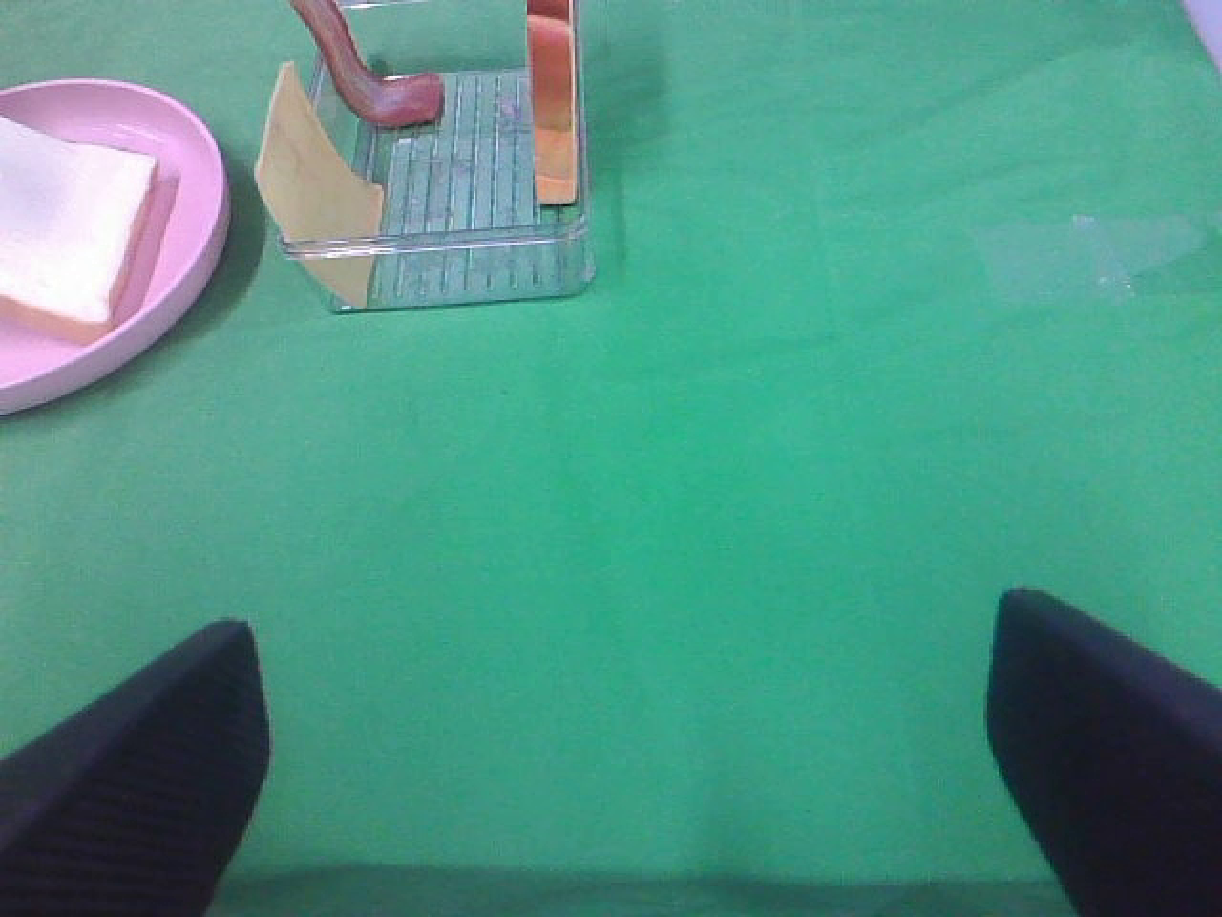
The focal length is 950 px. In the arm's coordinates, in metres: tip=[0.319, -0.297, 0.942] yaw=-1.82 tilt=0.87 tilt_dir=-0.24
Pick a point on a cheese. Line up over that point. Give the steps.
Cheese: pixel (73, 199)
Where the gripper would land: (596, 843)
Gap right in the image ≈ -0.247 m
Gap up in the image ≈ 0.282 m
Image right, in the arm's axes = (cos(yaw), sin(yaw)) = (cos(-1.82), sin(-1.82)) = (-0.247, -0.969)
Image up, in the arm's axes = (-sin(yaw), cos(yaw)) = (0.969, -0.247)
Move = gap right × image right + gap up × image up = -0.247 × (-0.247, -0.969) + 0.282 × (0.969, -0.247) = (0.334, 0.170) m
New position = tip + move = (0.319, -0.297) + (0.334, 0.170) = (0.653, -0.127) m
Length of the move = √(0.334² + 0.170²) = 0.375 m
Already lined up (within 0.02 m)? 0.375 ≥ 0.02, so no
